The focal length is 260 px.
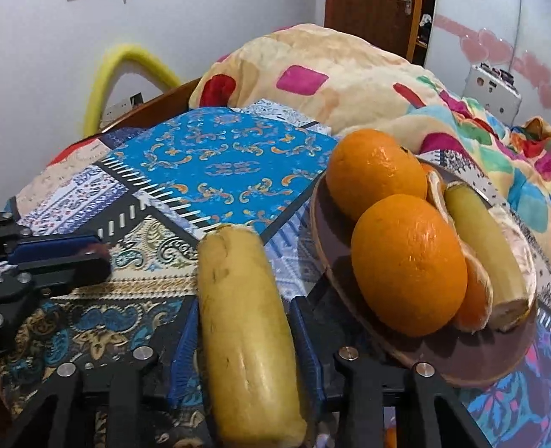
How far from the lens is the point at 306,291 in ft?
0.458

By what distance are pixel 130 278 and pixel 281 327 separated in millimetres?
96

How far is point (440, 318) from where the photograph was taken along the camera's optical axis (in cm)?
8.6

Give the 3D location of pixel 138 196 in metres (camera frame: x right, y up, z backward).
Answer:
(-0.105, 0.023, -0.183)

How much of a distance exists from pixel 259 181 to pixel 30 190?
415 mm

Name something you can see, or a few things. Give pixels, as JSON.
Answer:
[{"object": "brown plate", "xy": [475, 363]}]

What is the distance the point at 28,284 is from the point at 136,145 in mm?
203

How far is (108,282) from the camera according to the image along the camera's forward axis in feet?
0.427

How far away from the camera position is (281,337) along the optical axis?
0.301 ft

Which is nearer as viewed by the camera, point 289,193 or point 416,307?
point 416,307

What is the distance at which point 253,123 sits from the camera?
10.34 inches

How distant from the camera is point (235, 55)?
565 mm

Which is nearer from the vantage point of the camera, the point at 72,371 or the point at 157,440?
the point at 72,371

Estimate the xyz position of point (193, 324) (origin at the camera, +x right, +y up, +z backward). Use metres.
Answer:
(-0.031, -0.039, -0.094)

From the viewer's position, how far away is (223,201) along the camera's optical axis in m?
0.185

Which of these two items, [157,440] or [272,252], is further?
[272,252]

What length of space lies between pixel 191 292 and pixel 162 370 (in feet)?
0.223

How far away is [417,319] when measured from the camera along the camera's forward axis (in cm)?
8.9
